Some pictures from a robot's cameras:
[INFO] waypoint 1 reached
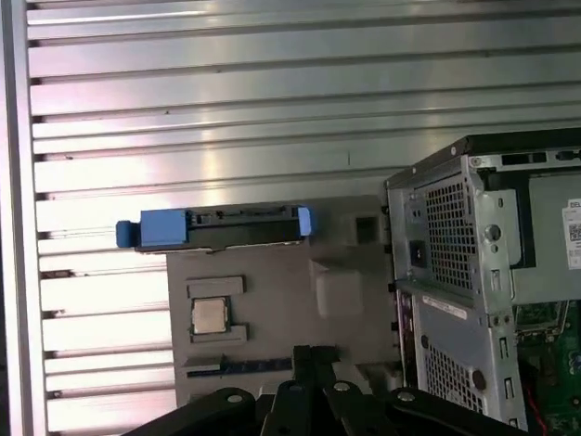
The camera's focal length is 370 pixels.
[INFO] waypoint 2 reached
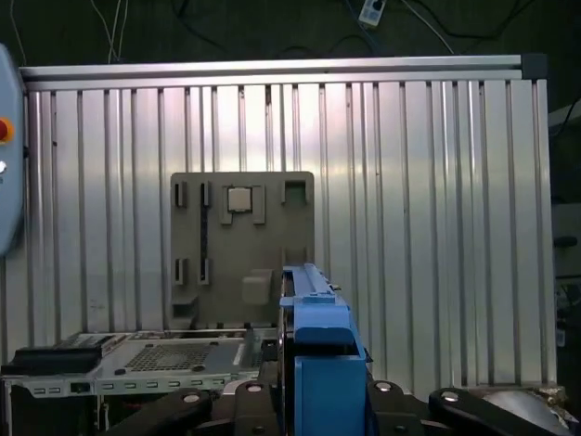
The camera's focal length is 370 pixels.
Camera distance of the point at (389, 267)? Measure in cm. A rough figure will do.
It's 54 centimeters away.
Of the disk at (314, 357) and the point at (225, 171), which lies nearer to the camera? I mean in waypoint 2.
The nearer one is the disk at (314, 357).
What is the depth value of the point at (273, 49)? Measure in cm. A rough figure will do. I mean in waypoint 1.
Approximately 39 centimeters.
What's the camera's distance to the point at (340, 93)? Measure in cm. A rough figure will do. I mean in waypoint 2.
Approximately 55 centimeters.
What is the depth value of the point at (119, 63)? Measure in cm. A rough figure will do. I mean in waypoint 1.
Roughly 38 centimeters from the viewpoint.
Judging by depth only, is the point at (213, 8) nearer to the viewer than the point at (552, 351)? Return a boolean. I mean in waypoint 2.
False
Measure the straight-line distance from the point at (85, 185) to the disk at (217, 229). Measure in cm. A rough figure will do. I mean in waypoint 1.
Just about 23 centimeters.
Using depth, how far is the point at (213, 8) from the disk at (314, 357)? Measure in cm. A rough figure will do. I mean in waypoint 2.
156 centimeters or so.
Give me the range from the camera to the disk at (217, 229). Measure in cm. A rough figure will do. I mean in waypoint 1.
About 22 centimeters.
